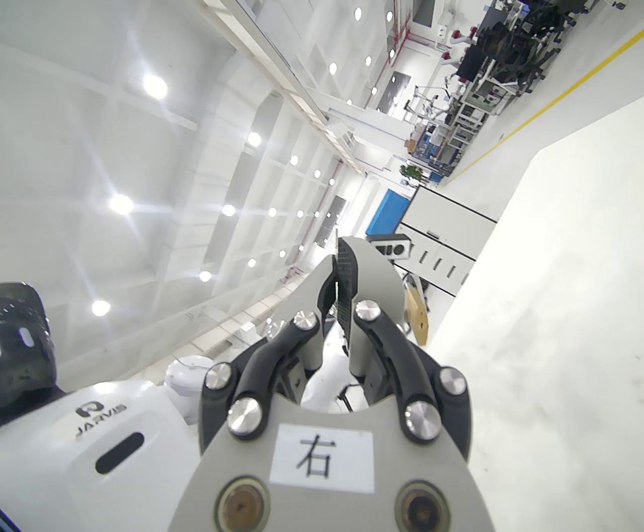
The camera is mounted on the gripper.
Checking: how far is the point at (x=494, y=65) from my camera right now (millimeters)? roughly 3352 millimeters
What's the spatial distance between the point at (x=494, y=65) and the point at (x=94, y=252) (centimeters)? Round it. roughly 588 centimeters
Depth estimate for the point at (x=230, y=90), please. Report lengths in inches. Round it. roughly 119 inches
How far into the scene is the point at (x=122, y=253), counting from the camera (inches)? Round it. roughly 114 inches
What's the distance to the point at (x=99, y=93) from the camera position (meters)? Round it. roughly 2.08 meters
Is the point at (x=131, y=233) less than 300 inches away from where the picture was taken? yes
